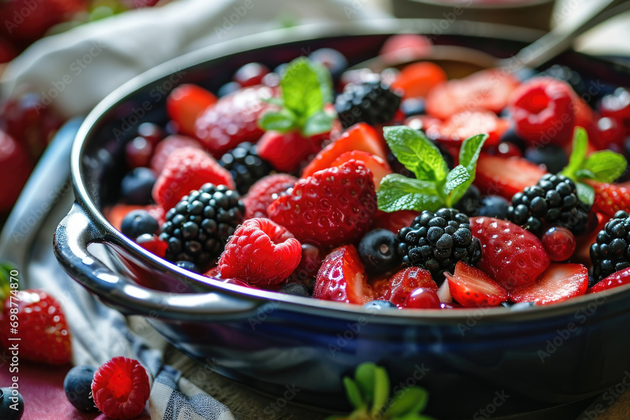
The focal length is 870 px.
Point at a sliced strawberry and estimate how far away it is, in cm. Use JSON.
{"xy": [472, 94], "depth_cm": 35.9}
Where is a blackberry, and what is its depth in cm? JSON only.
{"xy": [201, 225], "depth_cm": 27.3}
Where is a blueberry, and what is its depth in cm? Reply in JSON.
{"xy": [80, 388], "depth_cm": 26.2}
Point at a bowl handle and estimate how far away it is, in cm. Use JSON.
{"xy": [127, 289], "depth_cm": 22.6}
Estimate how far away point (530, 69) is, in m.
0.371
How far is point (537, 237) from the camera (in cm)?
27.1
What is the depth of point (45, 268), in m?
0.332
